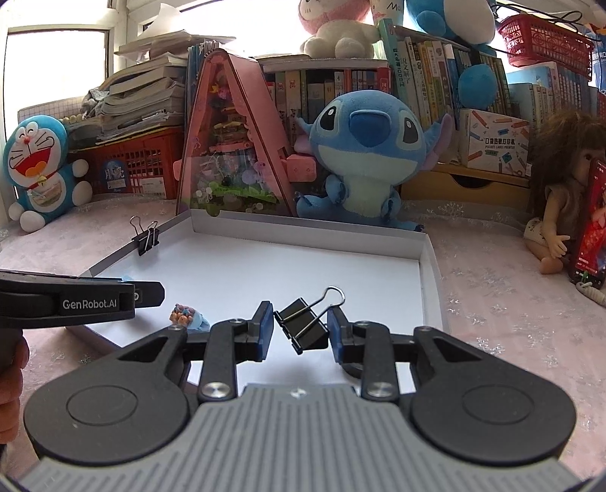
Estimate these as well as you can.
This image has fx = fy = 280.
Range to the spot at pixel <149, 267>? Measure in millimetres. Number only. 281
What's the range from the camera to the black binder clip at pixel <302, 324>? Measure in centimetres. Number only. 13.3
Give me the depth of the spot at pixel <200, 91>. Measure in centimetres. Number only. 31.1
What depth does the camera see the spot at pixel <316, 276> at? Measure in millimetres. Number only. 269
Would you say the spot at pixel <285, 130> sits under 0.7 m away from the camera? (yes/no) Yes.
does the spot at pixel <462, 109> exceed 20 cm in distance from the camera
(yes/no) Yes.
